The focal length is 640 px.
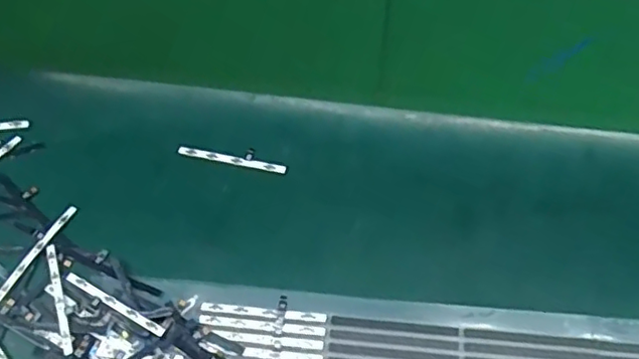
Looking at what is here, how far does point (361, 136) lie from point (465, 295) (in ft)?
0.336

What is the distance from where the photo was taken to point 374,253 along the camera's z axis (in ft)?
1.060

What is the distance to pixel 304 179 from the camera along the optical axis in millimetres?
342

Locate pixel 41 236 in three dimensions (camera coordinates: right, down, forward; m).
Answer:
(-0.143, 0.029, 0.323)

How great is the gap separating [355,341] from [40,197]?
0.603 ft

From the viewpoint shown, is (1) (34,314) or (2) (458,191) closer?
(1) (34,314)

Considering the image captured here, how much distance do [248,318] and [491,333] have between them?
0.377 feet

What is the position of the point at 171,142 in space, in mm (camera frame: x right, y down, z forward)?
(-81, -20, 347)

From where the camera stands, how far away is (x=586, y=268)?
12.39 inches

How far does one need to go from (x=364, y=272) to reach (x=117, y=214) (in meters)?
0.131

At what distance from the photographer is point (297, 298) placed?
1.013ft

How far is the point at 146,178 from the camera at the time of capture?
33.6 cm

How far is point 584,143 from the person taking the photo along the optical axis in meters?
0.349

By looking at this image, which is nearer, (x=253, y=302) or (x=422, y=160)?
(x=253, y=302)

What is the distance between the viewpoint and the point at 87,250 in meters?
0.323

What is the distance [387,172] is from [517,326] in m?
0.102

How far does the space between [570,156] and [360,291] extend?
0.138 m

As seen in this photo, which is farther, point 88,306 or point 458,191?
point 458,191

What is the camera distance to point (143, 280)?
0.310m

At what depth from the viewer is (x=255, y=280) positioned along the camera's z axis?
0.312 meters

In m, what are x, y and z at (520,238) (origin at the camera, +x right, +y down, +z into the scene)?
(0.102, 0.030, 0.325)
